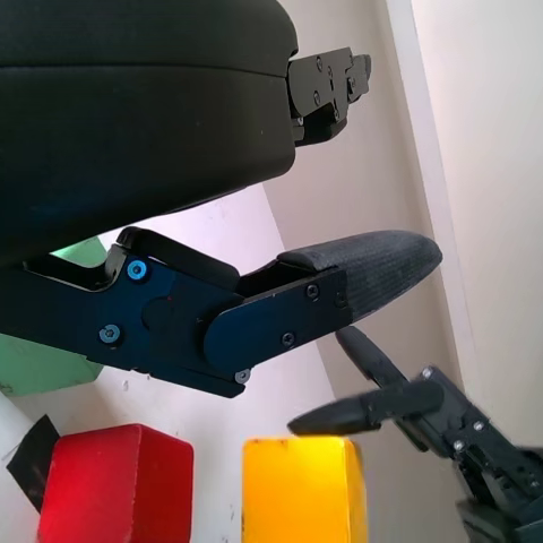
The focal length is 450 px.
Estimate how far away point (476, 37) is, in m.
0.626
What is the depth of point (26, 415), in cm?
18.8
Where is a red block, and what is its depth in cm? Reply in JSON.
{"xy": [120, 481], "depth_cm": 18.0}
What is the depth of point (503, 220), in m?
0.733
